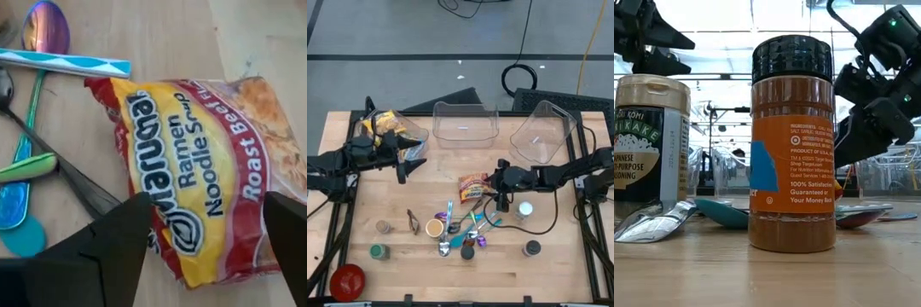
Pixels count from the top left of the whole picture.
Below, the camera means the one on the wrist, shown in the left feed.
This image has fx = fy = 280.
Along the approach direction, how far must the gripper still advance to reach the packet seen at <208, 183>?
Approx. 1.5 centimeters.

